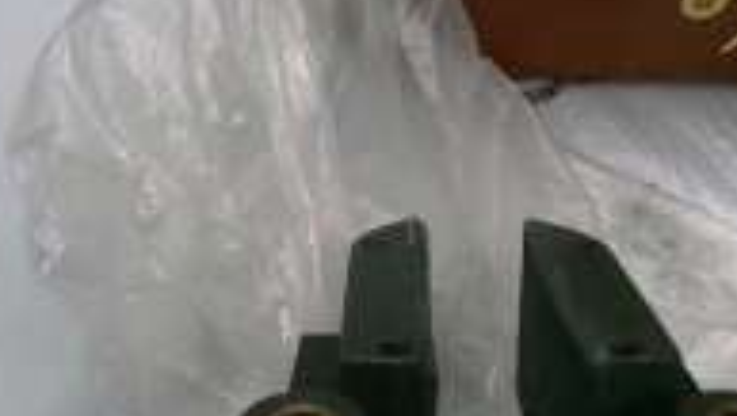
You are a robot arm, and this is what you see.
* **the spot at (574, 131) depth value:** 14.9 centimetres.
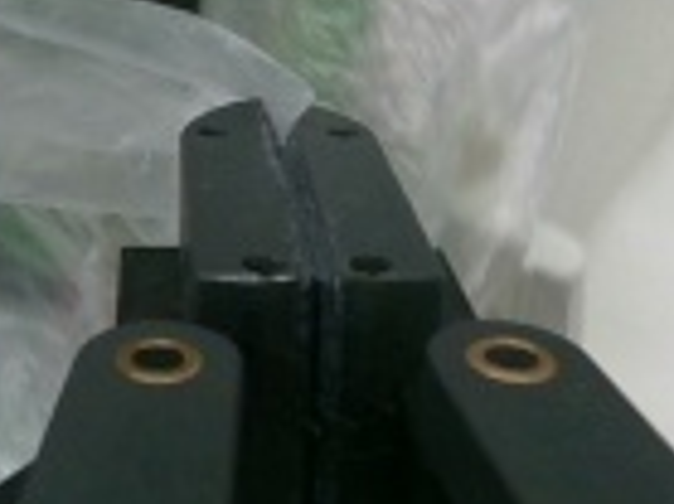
* **the spot at (613, 496) depth value:** 6.2 centimetres.
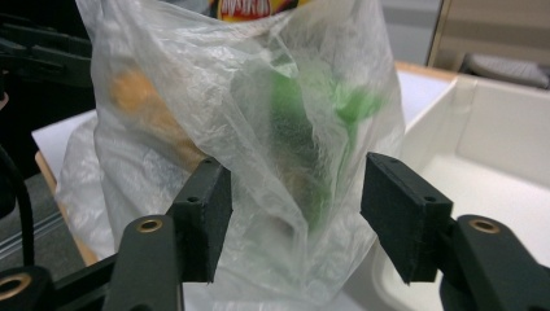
* **the spot at (446, 16) depth value:** 122.2 centimetres.
